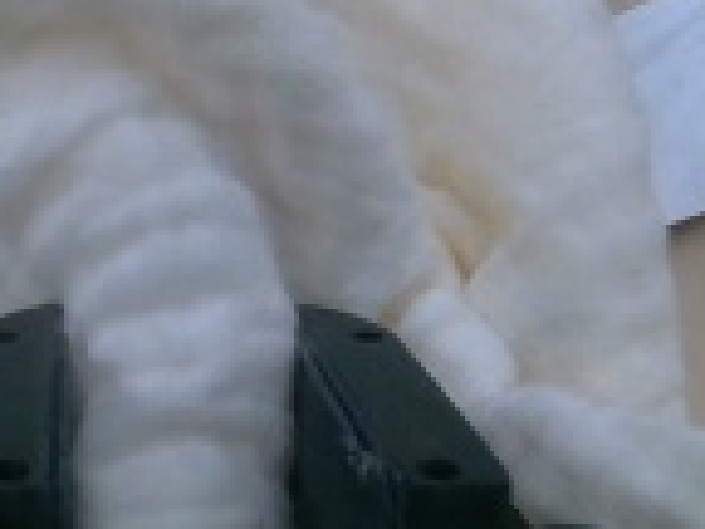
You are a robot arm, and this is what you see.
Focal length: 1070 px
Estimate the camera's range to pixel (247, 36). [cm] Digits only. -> 11.0
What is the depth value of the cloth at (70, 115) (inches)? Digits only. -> 4.2
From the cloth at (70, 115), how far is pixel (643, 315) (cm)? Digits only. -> 5.8
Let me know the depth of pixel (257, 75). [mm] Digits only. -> 110
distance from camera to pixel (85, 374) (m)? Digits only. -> 0.095
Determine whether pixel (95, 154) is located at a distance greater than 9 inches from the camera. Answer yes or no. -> No
